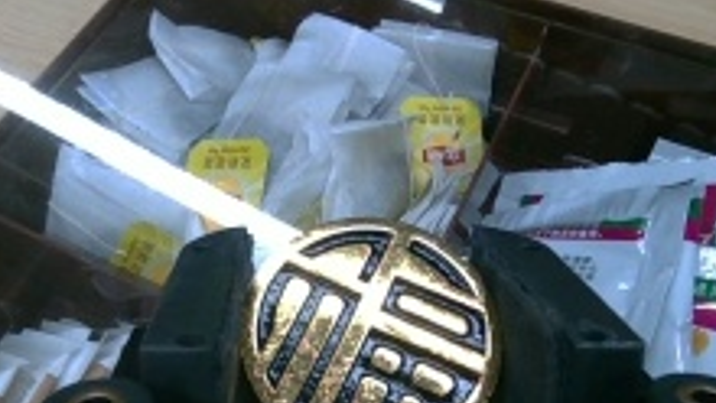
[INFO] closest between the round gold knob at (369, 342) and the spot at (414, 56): round gold knob at (369, 342)
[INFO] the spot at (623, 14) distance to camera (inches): 11.8
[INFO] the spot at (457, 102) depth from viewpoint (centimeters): 22.9
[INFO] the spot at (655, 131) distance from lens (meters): 0.228
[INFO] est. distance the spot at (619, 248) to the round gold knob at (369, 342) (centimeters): 12.2
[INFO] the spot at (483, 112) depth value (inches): 9.0
